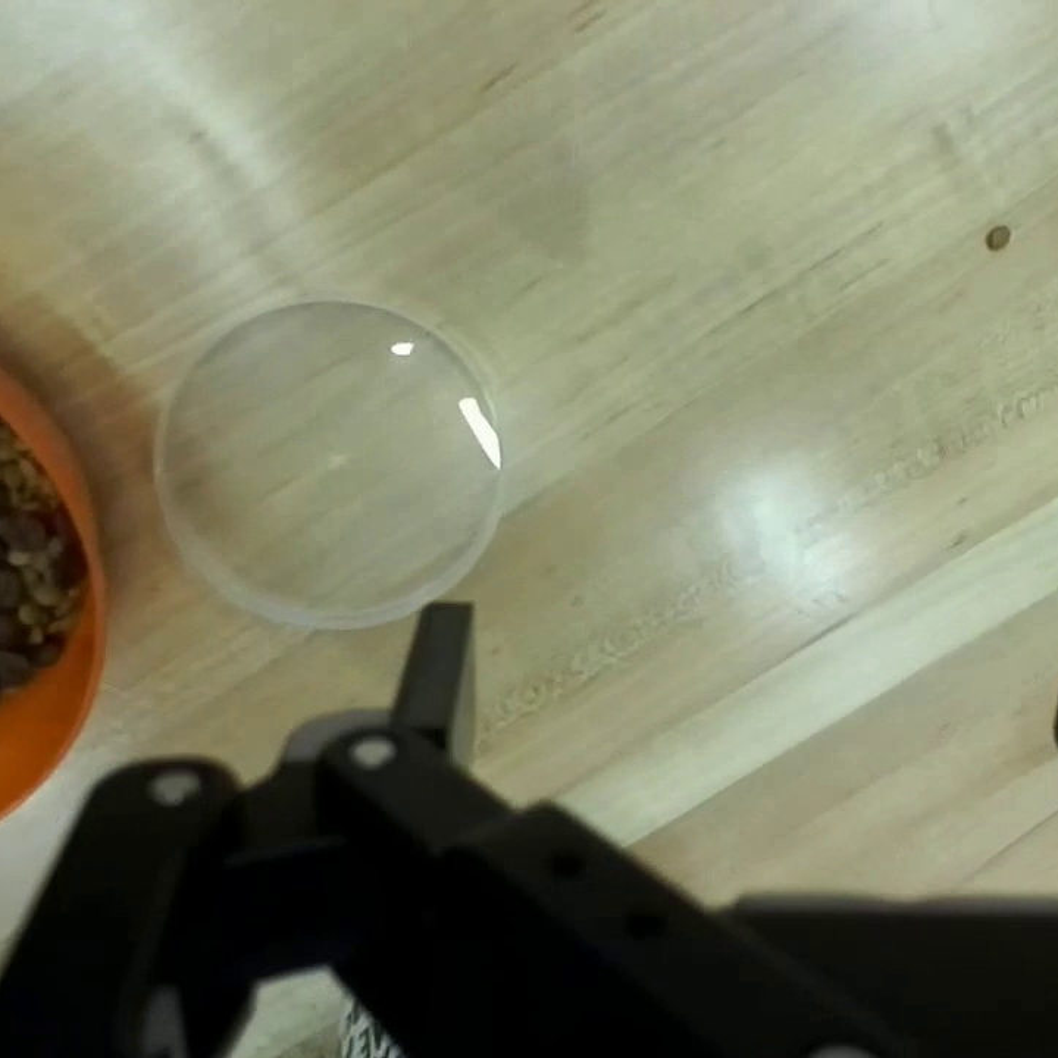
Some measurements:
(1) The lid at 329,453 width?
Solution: roughly 3.0 inches
